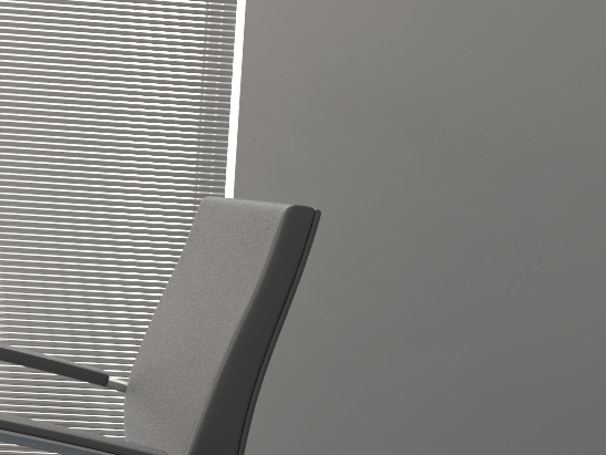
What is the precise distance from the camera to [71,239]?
2.96 m

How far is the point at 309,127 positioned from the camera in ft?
9.69

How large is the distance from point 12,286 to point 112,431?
0.54 metres

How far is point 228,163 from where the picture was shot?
3.07m

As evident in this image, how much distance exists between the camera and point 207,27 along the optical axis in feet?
9.77

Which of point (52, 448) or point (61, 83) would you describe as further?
point (61, 83)

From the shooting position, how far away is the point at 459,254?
3017 mm

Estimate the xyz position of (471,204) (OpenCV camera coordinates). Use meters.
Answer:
(0.51, -0.07, 3.01)

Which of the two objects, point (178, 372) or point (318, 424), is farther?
point (318, 424)

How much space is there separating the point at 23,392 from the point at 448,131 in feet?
4.97

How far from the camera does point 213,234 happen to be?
158 centimetres

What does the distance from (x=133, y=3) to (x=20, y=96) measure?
44 cm

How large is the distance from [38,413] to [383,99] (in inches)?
55.9

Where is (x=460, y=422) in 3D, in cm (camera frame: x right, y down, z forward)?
(48, 59, 304)

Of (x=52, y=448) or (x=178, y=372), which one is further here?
(x=178, y=372)

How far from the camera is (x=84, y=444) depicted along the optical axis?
46.1 inches

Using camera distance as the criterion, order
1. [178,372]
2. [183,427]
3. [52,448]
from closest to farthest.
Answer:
[52,448] < [183,427] < [178,372]

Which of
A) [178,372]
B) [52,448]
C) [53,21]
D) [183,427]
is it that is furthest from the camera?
[53,21]

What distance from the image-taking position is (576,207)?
10.0ft

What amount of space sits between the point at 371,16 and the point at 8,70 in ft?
3.64

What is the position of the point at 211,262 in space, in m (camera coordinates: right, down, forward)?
(-0.14, 0.06, 1.53)

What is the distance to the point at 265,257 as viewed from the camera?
130 cm

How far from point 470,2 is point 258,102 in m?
0.71
